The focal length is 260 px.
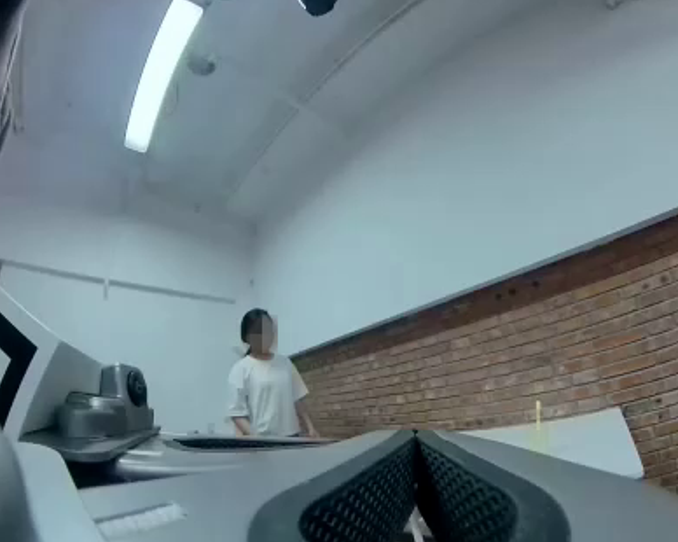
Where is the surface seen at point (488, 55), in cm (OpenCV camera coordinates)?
(81.4, -138.1, 122.3)

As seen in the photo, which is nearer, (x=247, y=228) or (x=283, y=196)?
(x=283, y=196)

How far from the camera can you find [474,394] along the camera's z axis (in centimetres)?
104.1

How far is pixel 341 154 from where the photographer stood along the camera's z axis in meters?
2.124

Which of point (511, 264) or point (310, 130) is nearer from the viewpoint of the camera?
point (511, 264)

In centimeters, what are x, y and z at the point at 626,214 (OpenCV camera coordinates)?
(101.2, -24.2, 59.0)

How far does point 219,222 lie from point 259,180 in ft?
2.390

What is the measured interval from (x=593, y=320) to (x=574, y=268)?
0.781ft

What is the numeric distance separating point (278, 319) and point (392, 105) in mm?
1942

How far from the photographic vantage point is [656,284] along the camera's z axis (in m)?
0.529

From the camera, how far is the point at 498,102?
3.654 ft

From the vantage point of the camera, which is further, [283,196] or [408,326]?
[283,196]

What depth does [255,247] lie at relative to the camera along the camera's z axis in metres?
3.081

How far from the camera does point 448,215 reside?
122.5cm

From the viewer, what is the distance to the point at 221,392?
2.322 meters

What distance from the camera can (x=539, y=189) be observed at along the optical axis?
886mm

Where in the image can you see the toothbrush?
(535, 413)

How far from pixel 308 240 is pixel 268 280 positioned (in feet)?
2.342
